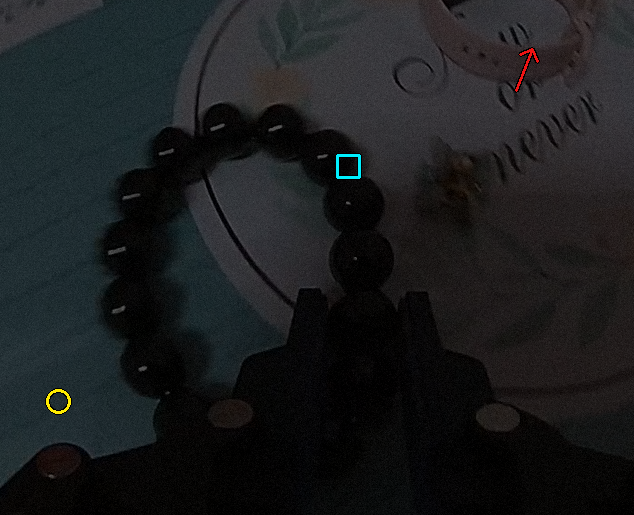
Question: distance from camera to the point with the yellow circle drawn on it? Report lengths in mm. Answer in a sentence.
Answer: The depth of the point with the yellow circle drawn on it is 124 mm.

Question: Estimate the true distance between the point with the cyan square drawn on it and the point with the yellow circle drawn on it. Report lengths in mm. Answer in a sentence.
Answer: Going straight from the point with the cyan square drawn on it to the point with the yellow circle drawn on it covers 97 mm.

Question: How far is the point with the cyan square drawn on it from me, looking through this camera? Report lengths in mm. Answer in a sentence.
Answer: Measured from the camera, the point with the cyan square drawn on it is 147 mm away.

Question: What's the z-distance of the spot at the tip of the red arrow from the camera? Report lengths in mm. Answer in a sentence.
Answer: In camera coordinates, the spot at the tip of the red arrow has a depth of 156 mm.

